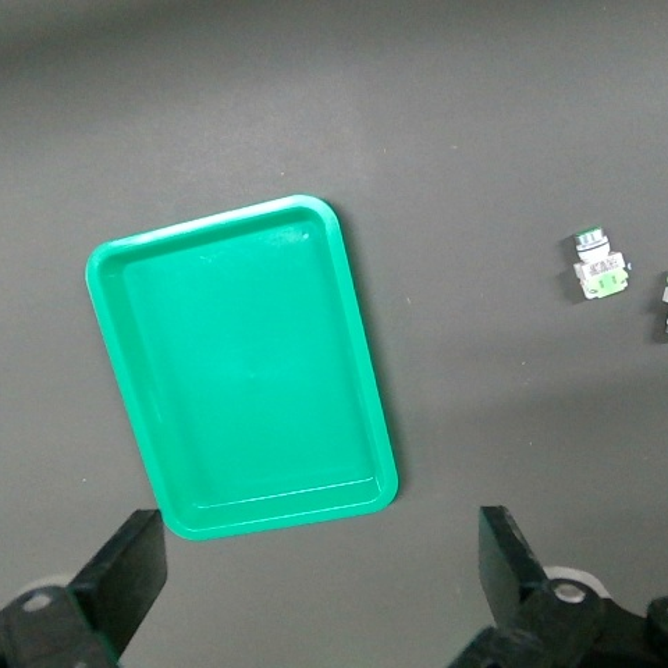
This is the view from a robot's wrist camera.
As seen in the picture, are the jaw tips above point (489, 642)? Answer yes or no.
Yes
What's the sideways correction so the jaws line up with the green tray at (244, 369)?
111 millimetres left
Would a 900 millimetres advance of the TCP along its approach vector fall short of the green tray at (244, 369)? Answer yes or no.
No
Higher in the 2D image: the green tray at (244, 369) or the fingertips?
The green tray at (244, 369)
